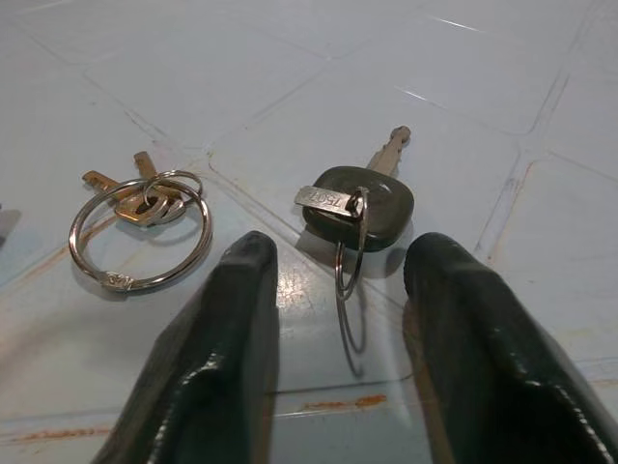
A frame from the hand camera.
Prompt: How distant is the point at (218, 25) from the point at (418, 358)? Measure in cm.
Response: Best guess: 21.4 cm.

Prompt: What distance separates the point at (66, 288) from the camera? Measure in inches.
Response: Somewhere near 4.3 in.

